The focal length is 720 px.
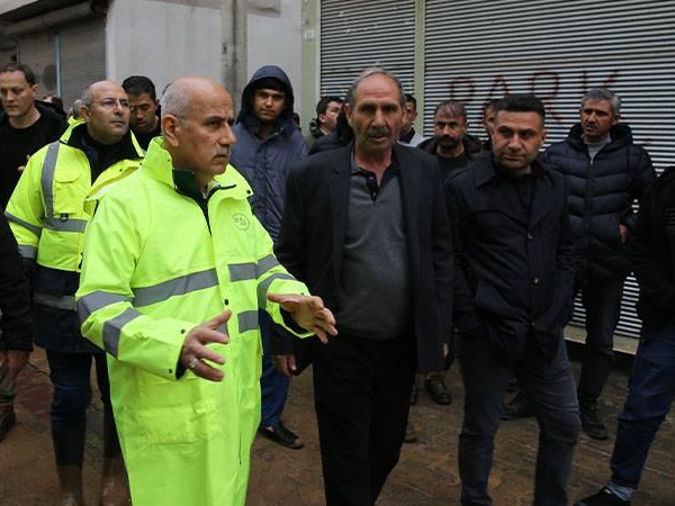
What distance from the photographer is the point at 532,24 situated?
21.9ft

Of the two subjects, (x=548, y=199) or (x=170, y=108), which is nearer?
(x=170, y=108)

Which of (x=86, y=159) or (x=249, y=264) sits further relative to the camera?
(x=86, y=159)

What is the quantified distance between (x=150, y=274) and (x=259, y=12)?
11138mm

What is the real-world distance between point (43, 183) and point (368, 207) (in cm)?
163

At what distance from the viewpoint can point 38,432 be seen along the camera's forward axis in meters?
4.82

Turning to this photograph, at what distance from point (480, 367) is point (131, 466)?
184cm

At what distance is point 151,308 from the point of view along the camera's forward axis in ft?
7.54

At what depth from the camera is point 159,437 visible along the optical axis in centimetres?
225

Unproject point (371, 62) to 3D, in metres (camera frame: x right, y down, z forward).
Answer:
(0.38, -2.11, 8.02)

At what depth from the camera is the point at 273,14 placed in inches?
506

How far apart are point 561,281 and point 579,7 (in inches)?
146

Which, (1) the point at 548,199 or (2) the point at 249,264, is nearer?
(2) the point at 249,264

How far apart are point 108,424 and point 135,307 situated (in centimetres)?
175

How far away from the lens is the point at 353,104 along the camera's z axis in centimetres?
324

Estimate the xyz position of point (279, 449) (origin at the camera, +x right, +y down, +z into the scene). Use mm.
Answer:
(-373, 1261, 4633)

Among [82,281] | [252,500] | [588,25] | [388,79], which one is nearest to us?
[82,281]

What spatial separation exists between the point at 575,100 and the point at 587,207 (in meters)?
1.85

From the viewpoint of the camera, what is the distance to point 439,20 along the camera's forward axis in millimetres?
7384

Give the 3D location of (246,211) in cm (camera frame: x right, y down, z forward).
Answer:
(-34, -15, 267)

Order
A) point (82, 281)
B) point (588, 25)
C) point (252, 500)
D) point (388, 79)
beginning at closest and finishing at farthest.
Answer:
point (82, 281) → point (388, 79) → point (252, 500) → point (588, 25)

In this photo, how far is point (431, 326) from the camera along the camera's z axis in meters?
3.21

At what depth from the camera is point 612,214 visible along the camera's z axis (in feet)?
16.2
